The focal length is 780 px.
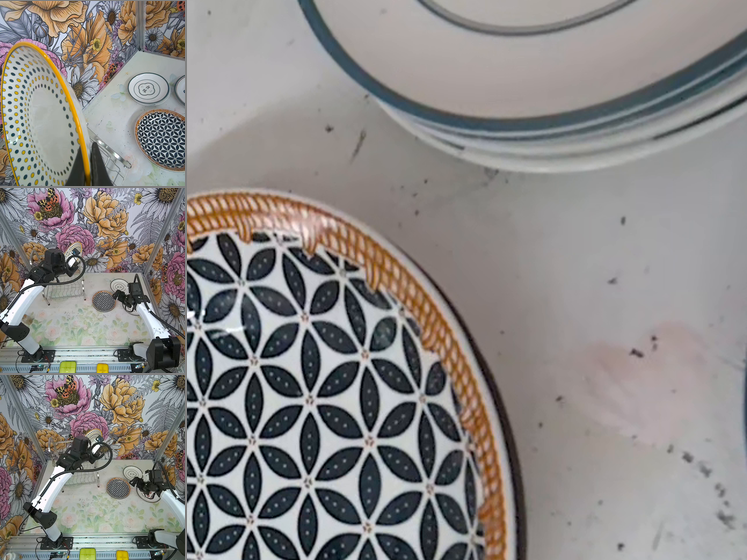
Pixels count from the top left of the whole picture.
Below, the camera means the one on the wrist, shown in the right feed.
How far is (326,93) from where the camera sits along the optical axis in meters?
0.303

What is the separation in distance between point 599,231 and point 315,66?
122 millimetres

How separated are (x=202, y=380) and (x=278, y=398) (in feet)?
0.112

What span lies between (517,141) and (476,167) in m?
0.038

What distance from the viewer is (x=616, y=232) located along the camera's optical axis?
0.846 ft

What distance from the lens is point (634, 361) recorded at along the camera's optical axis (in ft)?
0.814

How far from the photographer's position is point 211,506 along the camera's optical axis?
26.5cm

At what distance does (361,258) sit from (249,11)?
0.136 metres

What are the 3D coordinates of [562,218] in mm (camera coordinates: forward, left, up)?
(264, -26, 15)

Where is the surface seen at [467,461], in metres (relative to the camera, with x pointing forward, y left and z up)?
(0.222, 0.001, -0.048)

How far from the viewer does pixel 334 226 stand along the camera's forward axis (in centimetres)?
23.5

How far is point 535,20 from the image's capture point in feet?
0.832

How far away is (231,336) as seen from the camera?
0.274 m

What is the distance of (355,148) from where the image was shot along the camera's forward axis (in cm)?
29.4

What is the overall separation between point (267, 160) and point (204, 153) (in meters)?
0.031

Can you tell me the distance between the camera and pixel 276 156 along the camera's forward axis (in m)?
0.305

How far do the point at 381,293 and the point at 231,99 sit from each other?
4.96 inches

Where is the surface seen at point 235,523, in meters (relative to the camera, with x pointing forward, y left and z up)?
(0.261, 0.083, -0.080)
